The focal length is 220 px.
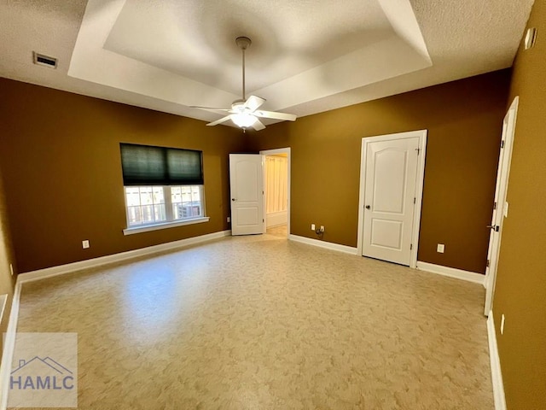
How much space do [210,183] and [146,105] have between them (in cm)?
185

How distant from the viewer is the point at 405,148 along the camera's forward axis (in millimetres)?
3328

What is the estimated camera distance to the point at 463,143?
9.41ft

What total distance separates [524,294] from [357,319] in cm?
130

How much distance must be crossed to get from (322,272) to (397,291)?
0.98 meters

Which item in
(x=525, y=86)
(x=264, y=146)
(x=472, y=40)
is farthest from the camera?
(x=264, y=146)

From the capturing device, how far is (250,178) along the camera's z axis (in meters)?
5.32

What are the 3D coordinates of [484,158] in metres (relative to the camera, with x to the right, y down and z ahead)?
(2.60, -0.57, 2.75)

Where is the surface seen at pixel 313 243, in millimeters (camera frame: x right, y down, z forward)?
(837, 802, 4613)

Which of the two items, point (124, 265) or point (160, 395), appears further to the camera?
point (124, 265)

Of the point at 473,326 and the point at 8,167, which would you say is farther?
the point at 8,167

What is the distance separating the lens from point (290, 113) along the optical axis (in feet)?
13.9

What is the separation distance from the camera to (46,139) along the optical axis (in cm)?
301

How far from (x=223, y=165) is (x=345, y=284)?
3630mm

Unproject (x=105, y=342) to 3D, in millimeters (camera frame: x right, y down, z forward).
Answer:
(-1406, 1155, 1872)

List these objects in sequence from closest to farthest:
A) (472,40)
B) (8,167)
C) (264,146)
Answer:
1. (472,40)
2. (8,167)
3. (264,146)

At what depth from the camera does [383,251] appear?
3660 millimetres

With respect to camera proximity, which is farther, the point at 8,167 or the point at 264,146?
the point at 264,146

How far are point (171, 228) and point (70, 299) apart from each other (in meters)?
2.00

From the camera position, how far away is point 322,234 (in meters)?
4.46

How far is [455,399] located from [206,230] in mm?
4502

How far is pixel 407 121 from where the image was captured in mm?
3287

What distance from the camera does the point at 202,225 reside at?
193 inches
